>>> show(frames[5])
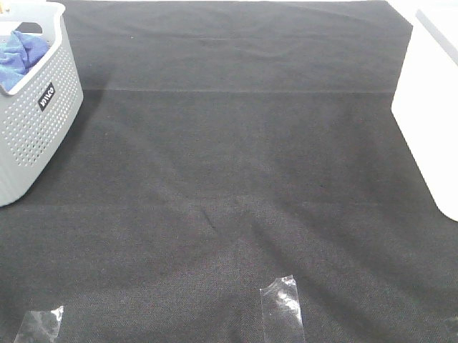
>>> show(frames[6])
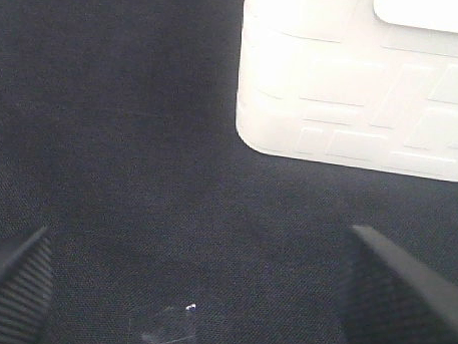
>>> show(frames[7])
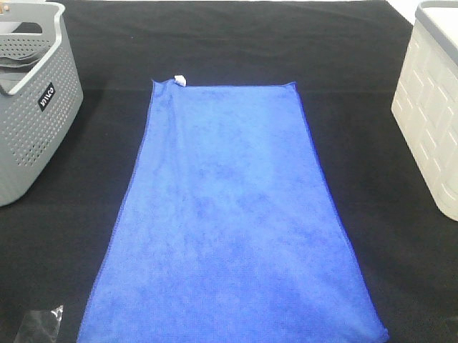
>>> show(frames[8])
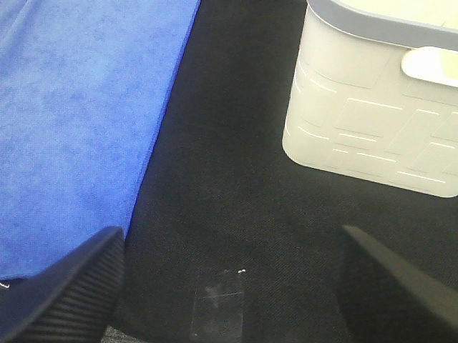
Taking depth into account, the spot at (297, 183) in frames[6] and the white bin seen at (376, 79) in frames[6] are 102 millimeters apart.
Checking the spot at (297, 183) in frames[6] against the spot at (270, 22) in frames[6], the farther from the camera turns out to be the spot at (297, 183) in frames[6].
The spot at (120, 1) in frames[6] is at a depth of 442 millimeters.
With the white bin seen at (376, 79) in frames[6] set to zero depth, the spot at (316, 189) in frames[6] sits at 78 millimeters.
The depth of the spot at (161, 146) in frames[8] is 342 millimeters.
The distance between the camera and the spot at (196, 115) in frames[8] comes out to 366 millimeters.
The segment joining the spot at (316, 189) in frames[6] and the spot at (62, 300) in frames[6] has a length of 174 millimeters.
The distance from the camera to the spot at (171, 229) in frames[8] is 294 millimeters.
